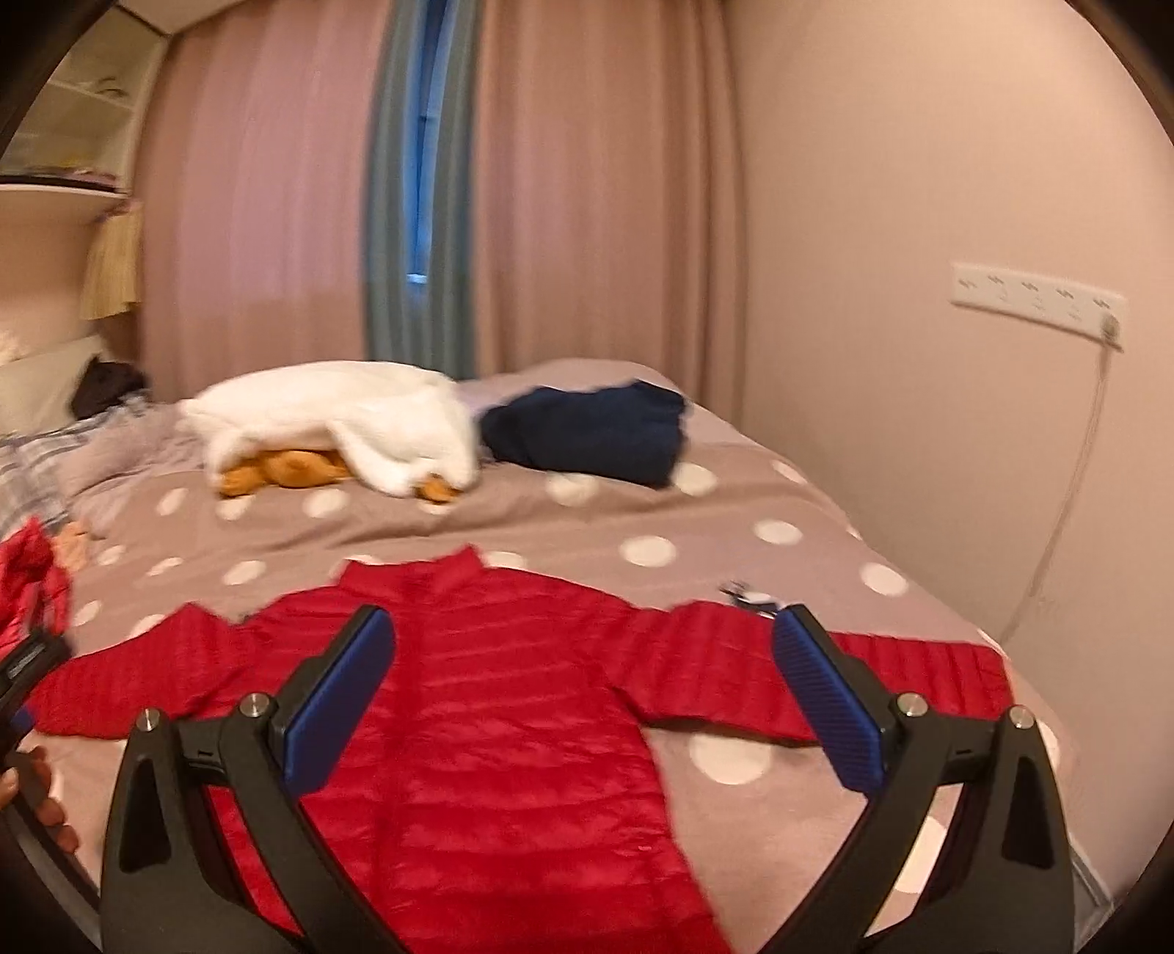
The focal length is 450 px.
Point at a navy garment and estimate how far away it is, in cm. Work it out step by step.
Position in the image: (609, 432)
Edges: (490, 409), (683, 439)
Span in pixels = sqrt((683 - 490)^2 + (439 - 409)^2) = 195 px
True span ≈ 31.0 cm
Depth = focal length * true span / span in pixels = 450 * 31.0 / 195 = 71.5 cm
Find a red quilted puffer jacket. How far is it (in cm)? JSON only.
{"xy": [491, 803], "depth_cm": 23.2}
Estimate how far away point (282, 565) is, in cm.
52.8
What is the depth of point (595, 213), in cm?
123.7
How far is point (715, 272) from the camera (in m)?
1.375
